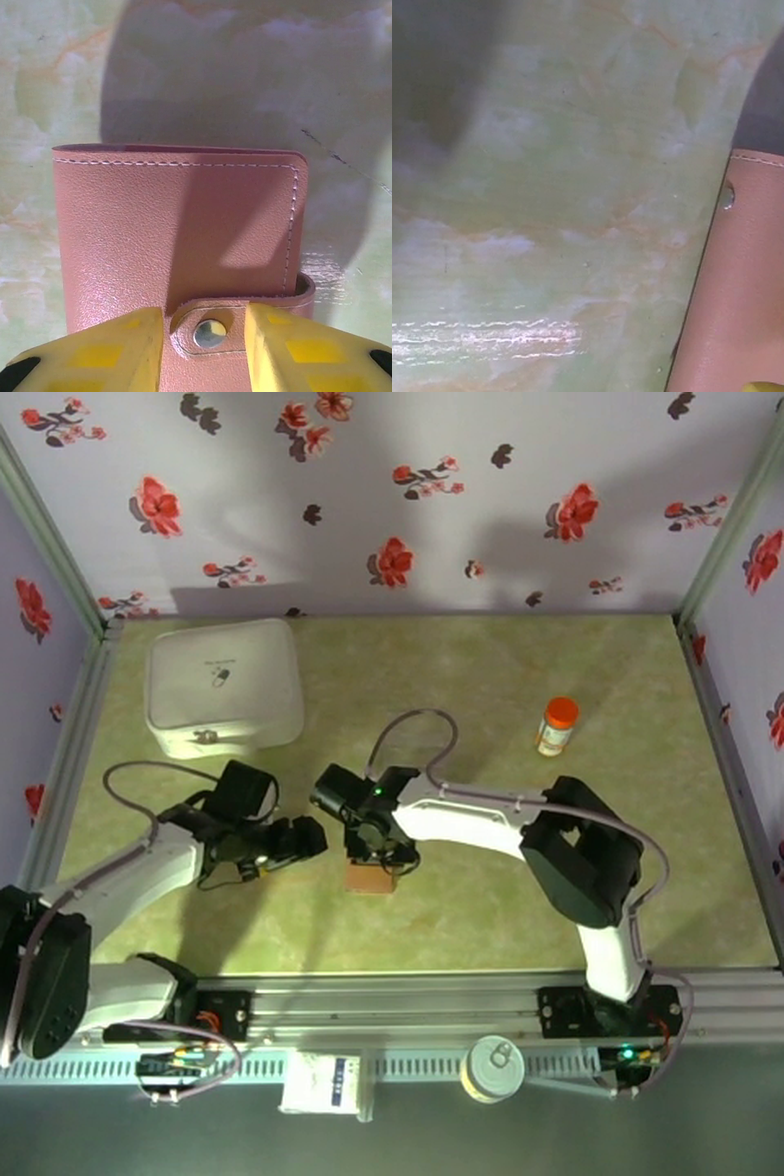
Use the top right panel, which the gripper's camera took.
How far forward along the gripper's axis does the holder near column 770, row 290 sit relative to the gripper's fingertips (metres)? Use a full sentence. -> Along the tool axis, the holder near column 770, row 290 sits beyond the tool tip by 0.056m.
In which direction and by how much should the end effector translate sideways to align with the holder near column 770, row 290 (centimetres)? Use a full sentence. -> Compared with the fingertips, the holder near column 770, row 290 sits off to the side by 7.2cm right.
